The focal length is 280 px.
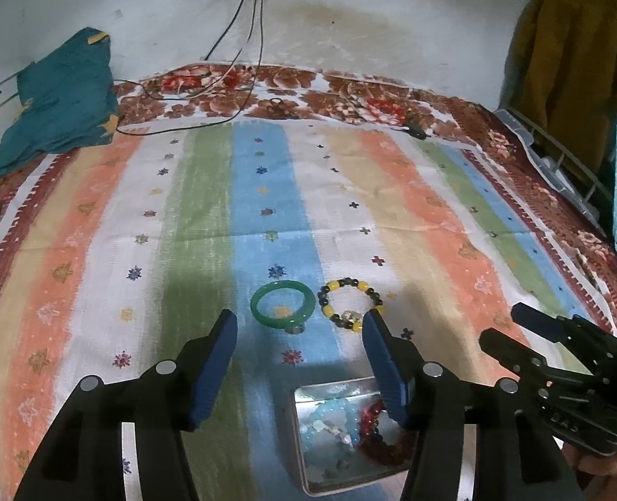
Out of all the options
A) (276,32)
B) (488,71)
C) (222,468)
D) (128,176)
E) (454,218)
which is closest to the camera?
(222,468)

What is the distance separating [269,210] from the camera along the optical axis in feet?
1.38

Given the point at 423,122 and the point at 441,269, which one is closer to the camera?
the point at 441,269

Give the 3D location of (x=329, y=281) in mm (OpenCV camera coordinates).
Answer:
(26, 39, 347)

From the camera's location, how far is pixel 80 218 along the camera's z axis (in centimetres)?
33.6

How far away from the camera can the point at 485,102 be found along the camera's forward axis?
987 millimetres

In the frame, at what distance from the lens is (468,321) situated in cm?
33.6

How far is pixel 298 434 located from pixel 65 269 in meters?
0.36

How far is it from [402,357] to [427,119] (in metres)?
0.96

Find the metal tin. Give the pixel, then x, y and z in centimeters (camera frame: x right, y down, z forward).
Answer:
(341, 434), at (3.2, 17.5, 22.0)

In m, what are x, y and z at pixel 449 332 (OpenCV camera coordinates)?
(0.187, 0.108, 0.318)

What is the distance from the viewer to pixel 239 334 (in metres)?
0.28

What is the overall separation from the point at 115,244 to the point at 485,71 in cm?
145.8

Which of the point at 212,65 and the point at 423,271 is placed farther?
the point at 212,65

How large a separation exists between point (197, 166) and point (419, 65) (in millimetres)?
956

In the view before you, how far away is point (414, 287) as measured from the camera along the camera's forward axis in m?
0.36

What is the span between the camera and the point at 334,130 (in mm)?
663

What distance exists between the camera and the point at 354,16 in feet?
2.26

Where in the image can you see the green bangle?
(280, 302)

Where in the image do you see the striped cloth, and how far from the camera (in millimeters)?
(186, 229), 364 millimeters
